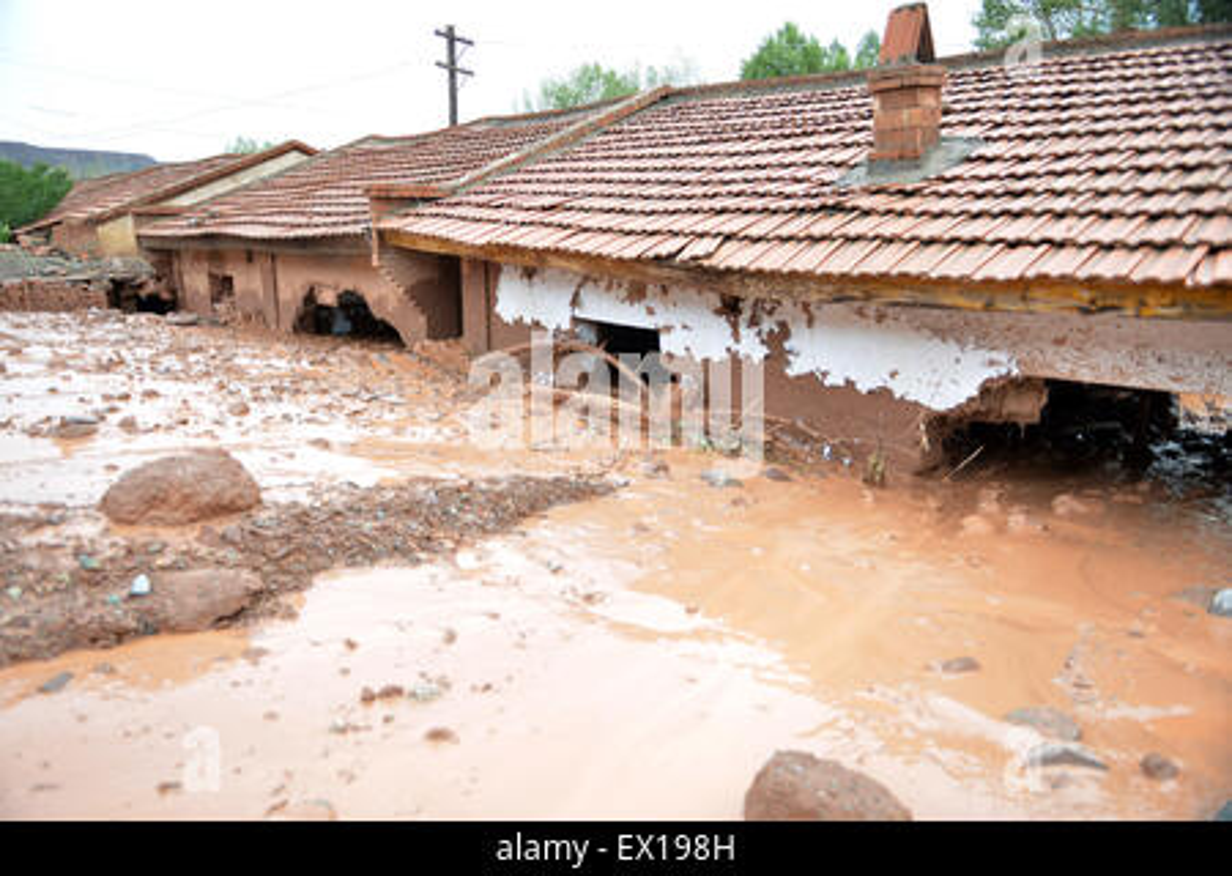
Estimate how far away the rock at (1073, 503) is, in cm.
550.0
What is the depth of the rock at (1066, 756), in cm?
285.2
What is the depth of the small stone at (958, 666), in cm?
347.9
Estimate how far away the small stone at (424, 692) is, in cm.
315.8
